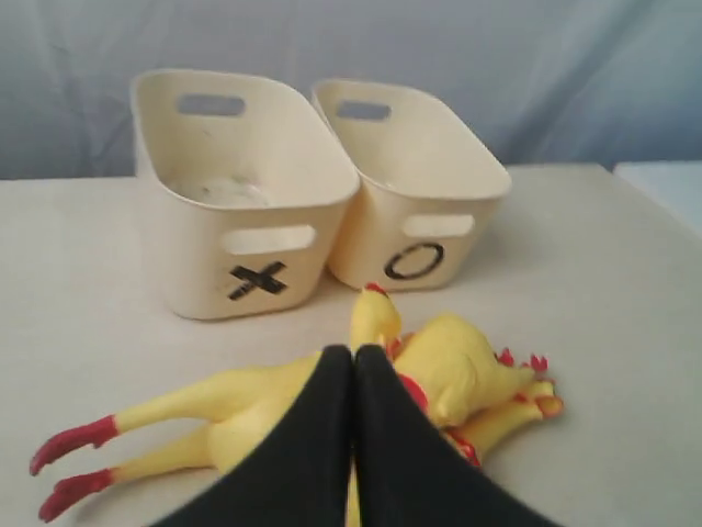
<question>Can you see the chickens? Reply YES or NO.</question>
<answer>YES.</answer>
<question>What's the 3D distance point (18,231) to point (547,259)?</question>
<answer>24.6 inches.</answer>
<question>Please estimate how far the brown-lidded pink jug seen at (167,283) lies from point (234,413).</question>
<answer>There isn't a brown-lidded pink jug in this view.</answer>
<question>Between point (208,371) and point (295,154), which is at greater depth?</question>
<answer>Point (295,154).</answer>
